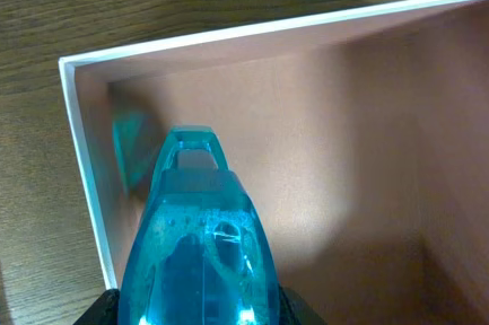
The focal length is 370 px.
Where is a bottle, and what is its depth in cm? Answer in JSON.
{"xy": [198, 318], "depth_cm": 7.1}
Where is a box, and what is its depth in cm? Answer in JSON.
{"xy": [378, 105], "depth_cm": 23.5}
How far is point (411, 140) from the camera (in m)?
0.239
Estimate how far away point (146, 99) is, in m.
0.230
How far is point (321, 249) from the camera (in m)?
0.249
